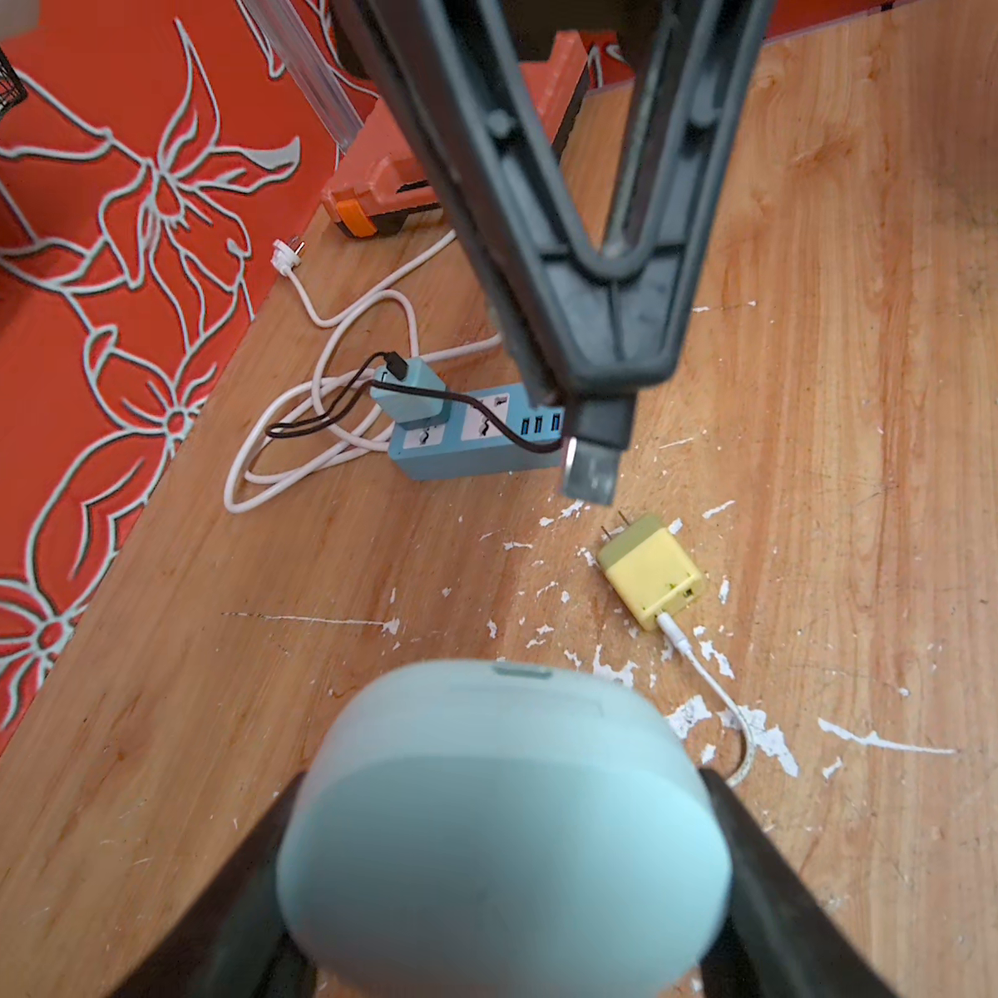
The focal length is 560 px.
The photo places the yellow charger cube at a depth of 29 cm.
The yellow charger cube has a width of 4 cm.
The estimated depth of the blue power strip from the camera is 39 cm.
